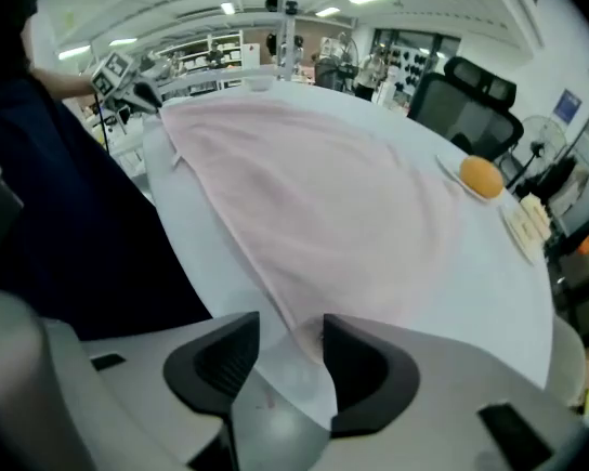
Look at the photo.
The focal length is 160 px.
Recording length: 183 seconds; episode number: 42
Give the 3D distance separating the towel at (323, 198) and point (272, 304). 11.7 centimeters
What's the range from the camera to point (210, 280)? 12.4 centimeters
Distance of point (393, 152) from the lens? 24.9 centimeters
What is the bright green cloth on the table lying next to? The cloth on the table is pale pink rather than green, and it lies near plates of food on the right.
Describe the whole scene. A pale pink cloth is spread over a white table, with a gripper's dark-tipped fingers at its near edge. Plates holding an orange-brown rounded item and some pale pieces sit on the right side of the table. Behind it is a bright indoor room with a black office chair, fans, shelves and ceiling lights, and someone or something in dark clothing is at the left.
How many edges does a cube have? Twelve edges
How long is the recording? The recording is 183 seconds long.
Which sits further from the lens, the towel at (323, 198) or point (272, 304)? the towel at (323, 198)
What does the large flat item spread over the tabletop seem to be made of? It seems to be made of soft fabric.
